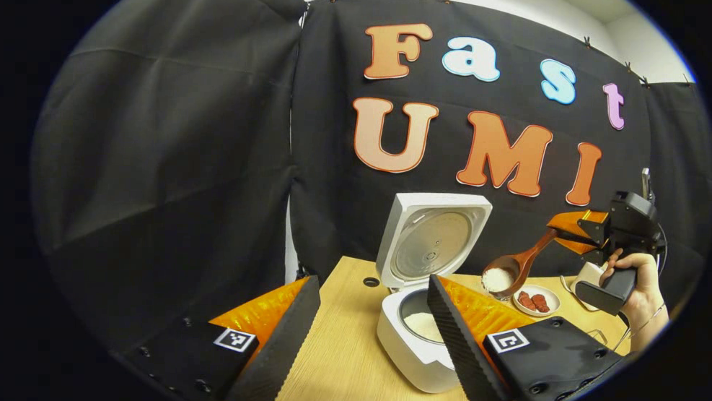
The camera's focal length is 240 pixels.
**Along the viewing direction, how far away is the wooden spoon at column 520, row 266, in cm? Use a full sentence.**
The wooden spoon at column 520, row 266 is at a depth of 29.0 centimeters.

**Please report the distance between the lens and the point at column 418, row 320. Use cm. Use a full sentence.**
From the lens, the point at column 418, row 320 is about 47.2 centimeters away.

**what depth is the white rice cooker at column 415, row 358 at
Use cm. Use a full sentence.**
In this image, the depth of the white rice cooker at column 415, row 358 is roughly 28.6 centimeters.

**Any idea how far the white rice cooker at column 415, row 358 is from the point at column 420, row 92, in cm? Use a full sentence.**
The straight-line distance between the white rice cooker at column 415, row 358 and the point at column 420, row 92 is 89.8 centimeters.

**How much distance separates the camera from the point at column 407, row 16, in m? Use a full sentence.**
Seen from the camera, the point at column 407, row 16 lies at a depth of 0.669 meters.

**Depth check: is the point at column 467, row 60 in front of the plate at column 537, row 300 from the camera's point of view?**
No

